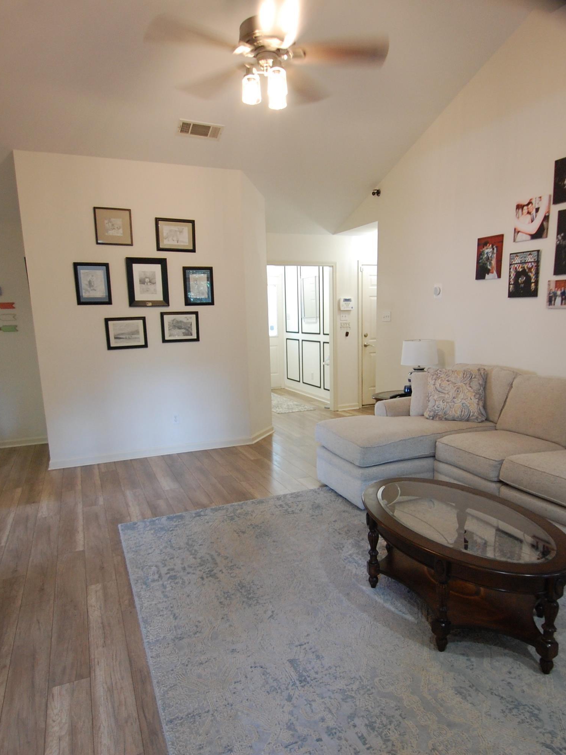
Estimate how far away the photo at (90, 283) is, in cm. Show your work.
Edges: (92, 262), (92, 304)
Physical size ≈ 39.8 cm
Size in the image = 304 - 262 = 42 px
Focal length ≈ 470 px
Distance from the camera = focal length × physical size / size in the image = 470 × 39.8 / 42 = 445.4 cm
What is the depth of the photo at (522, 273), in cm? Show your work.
Edges: (525, 251), (523, 297)
Physical size ≈ 37.9 cm
Size in the image = √((525 - 523)² + (297 - 251)²) = 46 px
Distance from the camera = focal length × physical size / size in the image = 470 × 37.9 / 46 = 387.2 cm
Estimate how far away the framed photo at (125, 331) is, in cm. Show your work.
Edges: (106, 333), (146, 333)
Physical size ≈ 39.2 cm
Size in the image = 146 - 106 = 40 px
Distance from the camera = focal length × physical size / size in the image = 470 × 39.2 / 40 = 460.6 cm
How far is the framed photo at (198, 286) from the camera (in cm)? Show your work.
Edges: (198, 266), (198, 305)
Physical size ≈ 39.9 cm
Size in the image = 305 - 266 = 39 px
Distance from the camera = focal length × physical size / size in the image = 470 × 39.9 / 39 = 480.8 cm
